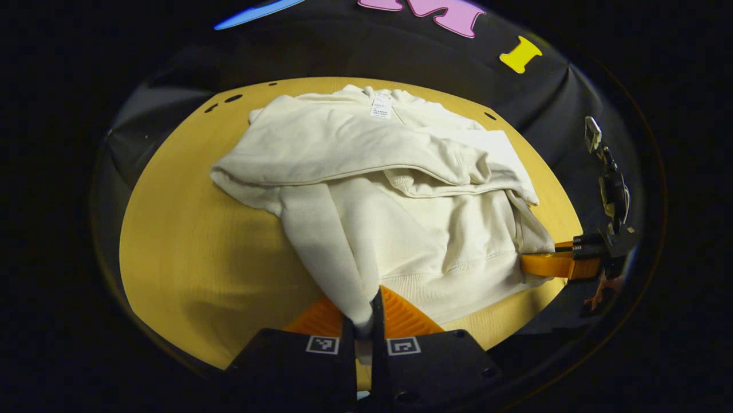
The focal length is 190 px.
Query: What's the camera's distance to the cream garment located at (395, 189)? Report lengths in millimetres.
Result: It's roughly 192 mm from the lens.
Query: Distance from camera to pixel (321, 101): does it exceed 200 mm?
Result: yep
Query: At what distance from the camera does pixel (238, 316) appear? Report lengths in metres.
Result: The depth is 0.105 m.
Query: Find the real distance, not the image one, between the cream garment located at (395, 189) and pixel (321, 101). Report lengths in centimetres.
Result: Around 27.6 cm, point to point.
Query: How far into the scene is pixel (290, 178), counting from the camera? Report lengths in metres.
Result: It's about 0.163 m away.
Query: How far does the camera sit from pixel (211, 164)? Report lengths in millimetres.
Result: Roughly 196 mm from the viewpoint.
